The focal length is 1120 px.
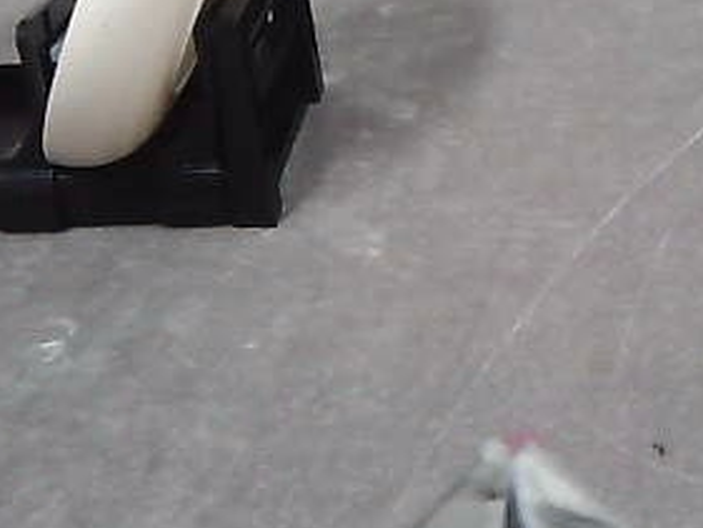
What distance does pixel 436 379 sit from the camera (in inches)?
13.14

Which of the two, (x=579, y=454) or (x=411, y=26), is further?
(x=411, y=26)

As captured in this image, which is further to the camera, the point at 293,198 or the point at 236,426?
the point at 293,198

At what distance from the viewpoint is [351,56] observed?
54.3 cm

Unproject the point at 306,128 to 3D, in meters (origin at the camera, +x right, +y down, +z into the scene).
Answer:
(-0.019, -0.057, 0.484)

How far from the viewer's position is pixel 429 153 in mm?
451

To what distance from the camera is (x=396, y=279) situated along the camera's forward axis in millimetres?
380

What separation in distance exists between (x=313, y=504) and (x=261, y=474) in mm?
20

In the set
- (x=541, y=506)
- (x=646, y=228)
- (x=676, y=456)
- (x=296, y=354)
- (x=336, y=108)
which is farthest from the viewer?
(x=336, y=108)

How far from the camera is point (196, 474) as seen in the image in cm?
31.5

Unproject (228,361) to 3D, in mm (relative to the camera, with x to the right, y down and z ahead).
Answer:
(-37, 30, 355)

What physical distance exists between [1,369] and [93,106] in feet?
0.28

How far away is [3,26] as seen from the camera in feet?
2.06

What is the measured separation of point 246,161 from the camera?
0.41 metres

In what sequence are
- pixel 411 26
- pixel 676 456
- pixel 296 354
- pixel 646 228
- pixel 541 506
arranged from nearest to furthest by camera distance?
pixel 541 506 → pixel 676 456 → pixel 296 354 → pixel 646 228 → pixel 411 26

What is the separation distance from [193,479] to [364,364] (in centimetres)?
6.2

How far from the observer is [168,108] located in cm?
40.3

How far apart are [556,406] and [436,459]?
3.8 centimetres

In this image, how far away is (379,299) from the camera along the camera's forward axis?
14.67 inches

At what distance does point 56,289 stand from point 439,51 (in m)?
0.22

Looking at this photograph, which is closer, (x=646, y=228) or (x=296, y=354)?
(x=296, y=354)

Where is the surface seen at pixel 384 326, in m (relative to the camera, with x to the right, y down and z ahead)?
(0.010, 0.020, 0.359)

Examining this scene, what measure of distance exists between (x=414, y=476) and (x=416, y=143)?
0.19 metres
